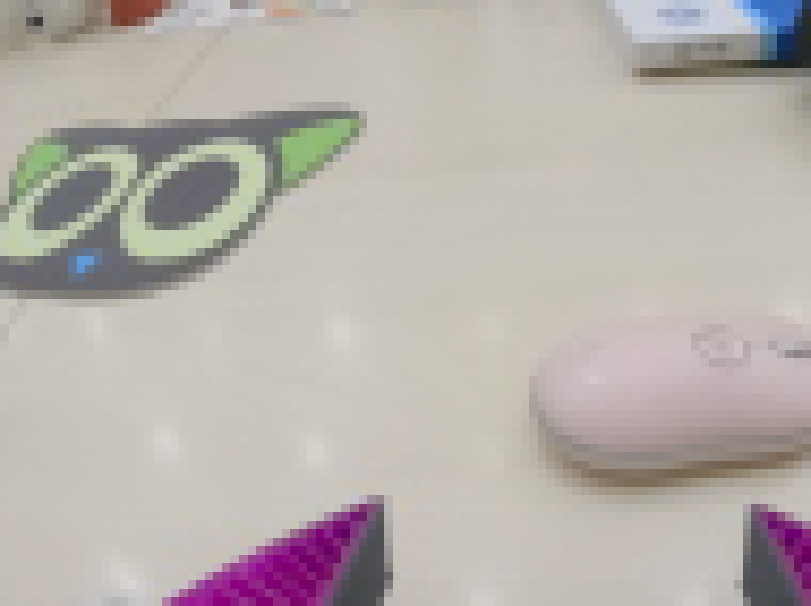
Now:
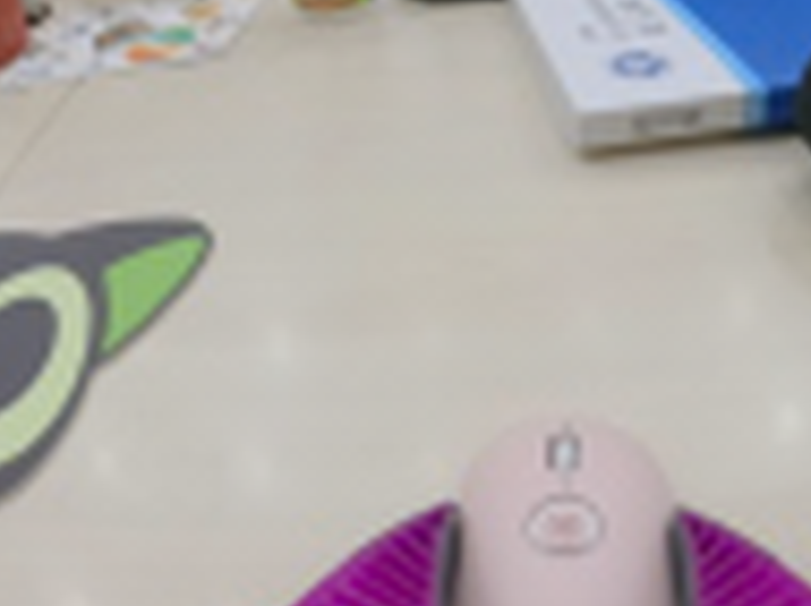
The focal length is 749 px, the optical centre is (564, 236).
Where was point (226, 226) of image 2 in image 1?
[375, 113]
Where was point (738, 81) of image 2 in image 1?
[755, 24]
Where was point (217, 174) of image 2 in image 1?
[361, 85]
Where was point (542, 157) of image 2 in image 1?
[608, 79]
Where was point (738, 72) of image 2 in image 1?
[755, 19]
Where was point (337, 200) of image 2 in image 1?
[457, 99]
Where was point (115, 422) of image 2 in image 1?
[293, 224]
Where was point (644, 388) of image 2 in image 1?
[677, 203]
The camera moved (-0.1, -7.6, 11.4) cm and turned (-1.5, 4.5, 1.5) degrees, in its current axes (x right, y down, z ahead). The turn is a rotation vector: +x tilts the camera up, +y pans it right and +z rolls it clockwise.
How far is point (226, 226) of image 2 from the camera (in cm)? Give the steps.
In image 1: (375, 113)
Lens distortion: too large to triangulate
Estimated depth ≈ 30.7 cm
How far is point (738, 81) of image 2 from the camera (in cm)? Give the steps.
In image 1: (755, 24)
Lens distortion: too large to triangulate
Estimated depth ≈ 35.3 cm
